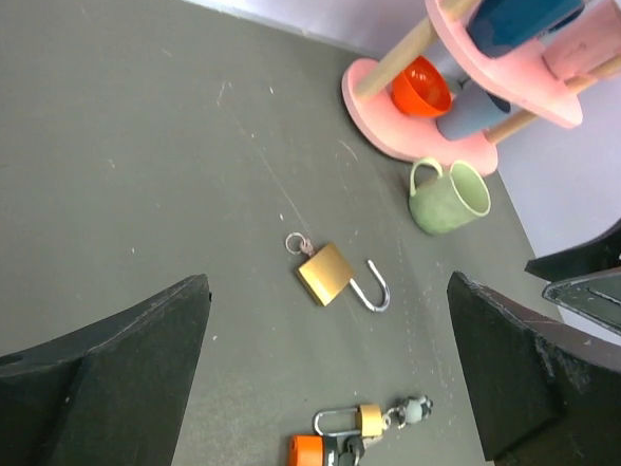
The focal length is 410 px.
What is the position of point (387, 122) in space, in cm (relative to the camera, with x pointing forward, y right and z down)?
(64.2, 12.0, -17.4)

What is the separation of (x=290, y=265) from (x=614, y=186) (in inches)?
26.51

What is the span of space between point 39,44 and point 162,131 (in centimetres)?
13.1

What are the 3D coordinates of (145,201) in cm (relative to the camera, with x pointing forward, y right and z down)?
(39.5, -15.6, -3.0)

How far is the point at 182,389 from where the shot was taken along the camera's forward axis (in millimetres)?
124

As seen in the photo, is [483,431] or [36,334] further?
[36,334]

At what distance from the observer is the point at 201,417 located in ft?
1.15

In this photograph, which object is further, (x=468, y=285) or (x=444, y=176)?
(x=444, y=176)

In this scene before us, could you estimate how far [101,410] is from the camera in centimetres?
8.2

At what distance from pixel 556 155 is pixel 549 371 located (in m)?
0.90

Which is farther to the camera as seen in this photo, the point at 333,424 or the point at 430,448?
the point at 430,448

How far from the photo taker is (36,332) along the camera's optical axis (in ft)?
1.01

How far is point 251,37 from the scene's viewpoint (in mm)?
579

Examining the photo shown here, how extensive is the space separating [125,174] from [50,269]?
0.11 m

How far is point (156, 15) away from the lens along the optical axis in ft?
1.62

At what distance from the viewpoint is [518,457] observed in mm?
93

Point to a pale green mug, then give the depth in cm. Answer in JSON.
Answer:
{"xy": [451, 197], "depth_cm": 56.4}

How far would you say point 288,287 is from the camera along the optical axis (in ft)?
1.48
